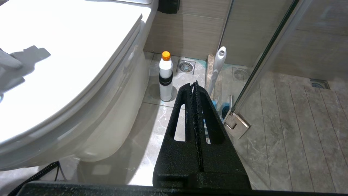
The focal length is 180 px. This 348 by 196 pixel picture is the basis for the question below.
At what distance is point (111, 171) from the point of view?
0.696m

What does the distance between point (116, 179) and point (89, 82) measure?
46.1cm

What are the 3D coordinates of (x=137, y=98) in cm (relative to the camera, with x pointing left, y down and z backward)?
(17.2, 0.1, -81.8)

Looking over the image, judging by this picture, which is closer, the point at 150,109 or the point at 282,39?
the point at 282,39

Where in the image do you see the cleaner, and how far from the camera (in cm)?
(165,77), 74.1 cm

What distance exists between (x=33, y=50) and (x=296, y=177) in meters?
0.906

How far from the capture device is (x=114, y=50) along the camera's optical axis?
1.438 feet

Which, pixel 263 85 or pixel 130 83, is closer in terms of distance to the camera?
pixel 263 85

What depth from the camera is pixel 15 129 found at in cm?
31.7

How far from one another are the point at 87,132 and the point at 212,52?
79.0 cm

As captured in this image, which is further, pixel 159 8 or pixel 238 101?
pixel 159 8

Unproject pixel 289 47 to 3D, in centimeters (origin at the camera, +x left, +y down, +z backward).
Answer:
(-19.8, -8.8, -30.1)

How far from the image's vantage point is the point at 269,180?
680mm

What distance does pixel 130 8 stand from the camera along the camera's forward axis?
0.549 meters

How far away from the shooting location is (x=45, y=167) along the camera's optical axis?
2.282 feet

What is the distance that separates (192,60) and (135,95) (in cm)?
44.6

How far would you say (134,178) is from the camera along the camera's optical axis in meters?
0.686

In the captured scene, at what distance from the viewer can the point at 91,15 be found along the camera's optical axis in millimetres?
519
